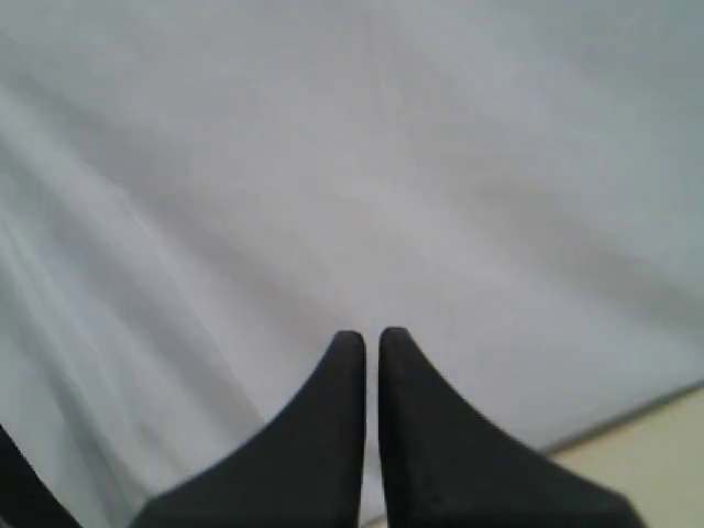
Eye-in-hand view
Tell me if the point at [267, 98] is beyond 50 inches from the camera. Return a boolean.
false
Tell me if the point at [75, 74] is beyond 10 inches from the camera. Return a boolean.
true
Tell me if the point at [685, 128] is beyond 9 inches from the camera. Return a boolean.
true
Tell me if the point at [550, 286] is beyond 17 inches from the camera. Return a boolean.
true
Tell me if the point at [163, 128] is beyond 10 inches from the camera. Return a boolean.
true
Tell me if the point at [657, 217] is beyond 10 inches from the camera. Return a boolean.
true
